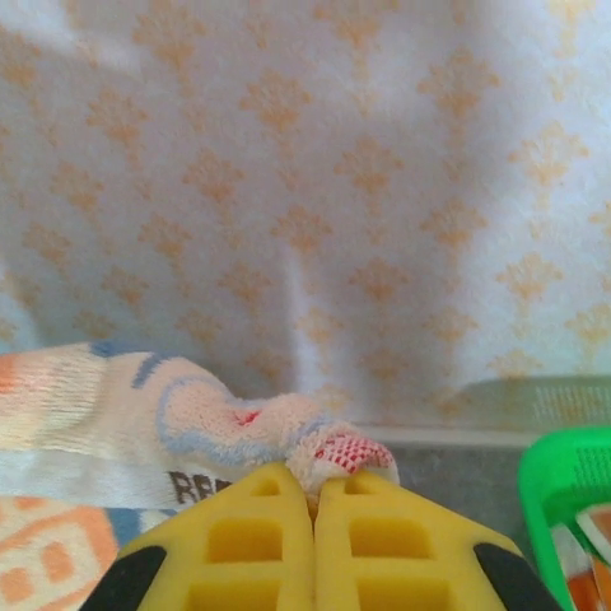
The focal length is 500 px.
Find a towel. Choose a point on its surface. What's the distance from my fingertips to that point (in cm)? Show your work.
Where the fingertips would meet: pixel (317, 488), depth ≈ 9.3 cm
Towel: pixel (108, 423), depth ≈ 12.1 cm
Ahead = object depth - fingertip depth = 12.1 - 9.3 = 2.8 cm
Right of the fingertips ≈ -5.1 cm
Down from the fingertips ≈ -0.5 cm
Total distance = √(ahead² + right² + down²) = √(2.8² + (-5.1)² + (-0.5)²) = 5.8 cm
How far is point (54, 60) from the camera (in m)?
0.40
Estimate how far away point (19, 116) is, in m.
0.44
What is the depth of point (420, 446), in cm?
60.9
